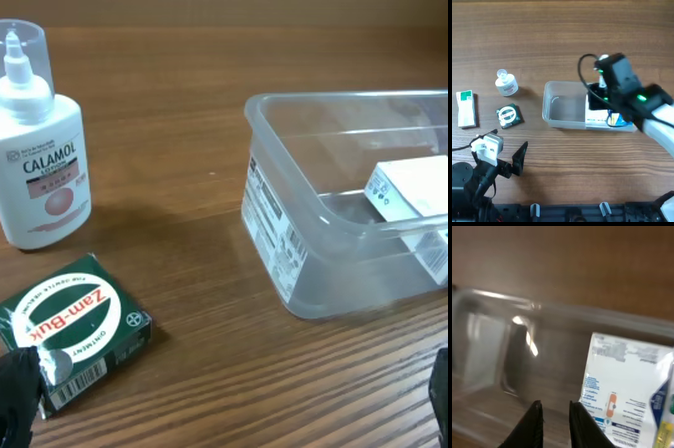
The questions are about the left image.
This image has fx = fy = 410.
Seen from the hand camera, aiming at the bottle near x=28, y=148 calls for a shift up.
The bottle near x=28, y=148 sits 22 centimetres from the camera.
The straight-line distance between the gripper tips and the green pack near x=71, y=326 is 15 centimetres.
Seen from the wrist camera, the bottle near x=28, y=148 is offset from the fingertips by 11 centimetres left.
